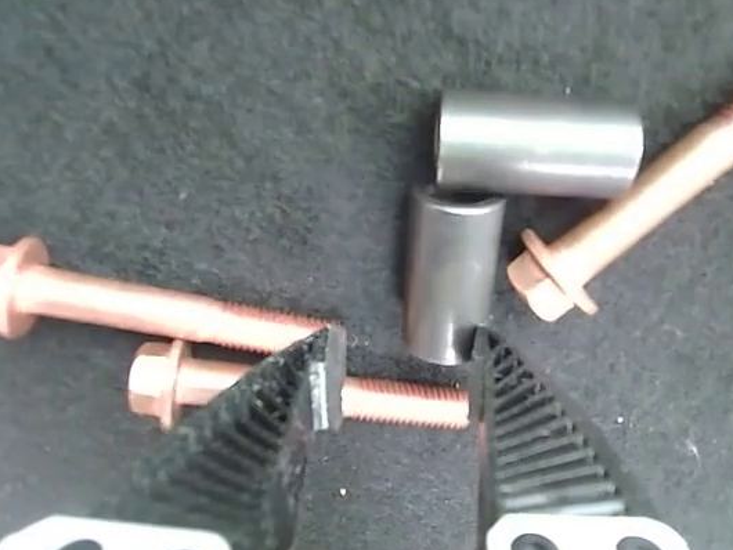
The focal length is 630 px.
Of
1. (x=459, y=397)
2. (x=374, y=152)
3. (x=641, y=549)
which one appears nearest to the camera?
(x=641, y=549)

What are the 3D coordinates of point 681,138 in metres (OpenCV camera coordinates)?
(0.064, -0.028, 0.127)

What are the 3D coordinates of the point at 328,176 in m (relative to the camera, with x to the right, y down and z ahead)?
(-0.008, -0.021, 0.133)

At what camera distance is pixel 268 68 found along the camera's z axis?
0.122 metres

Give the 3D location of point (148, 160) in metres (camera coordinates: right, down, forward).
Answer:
(-0.046, -0.024, 0.132)

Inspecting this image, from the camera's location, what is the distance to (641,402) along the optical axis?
0.157 m

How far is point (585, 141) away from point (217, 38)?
0.074 m

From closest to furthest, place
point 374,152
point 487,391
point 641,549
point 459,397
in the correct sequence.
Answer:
point 641,549, point 487,391, point 374,152, point 459,397

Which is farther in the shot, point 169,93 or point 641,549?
point 169,93

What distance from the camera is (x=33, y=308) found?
14.0 centimetres

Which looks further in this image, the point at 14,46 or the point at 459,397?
the point at 459,397

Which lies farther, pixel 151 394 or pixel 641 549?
pixel 151 394

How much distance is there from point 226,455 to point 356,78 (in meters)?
0.074

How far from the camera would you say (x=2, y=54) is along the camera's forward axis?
0.122m

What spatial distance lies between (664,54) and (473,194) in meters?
0.044

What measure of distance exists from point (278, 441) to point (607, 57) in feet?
0.305

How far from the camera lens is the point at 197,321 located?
5.62 inches

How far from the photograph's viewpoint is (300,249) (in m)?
0.141

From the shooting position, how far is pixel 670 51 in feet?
0.390

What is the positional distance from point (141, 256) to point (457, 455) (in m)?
0.095

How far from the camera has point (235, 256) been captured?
0.142 meters

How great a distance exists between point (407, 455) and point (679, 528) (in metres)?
0.079

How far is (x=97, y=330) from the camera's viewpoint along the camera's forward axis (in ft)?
0.499
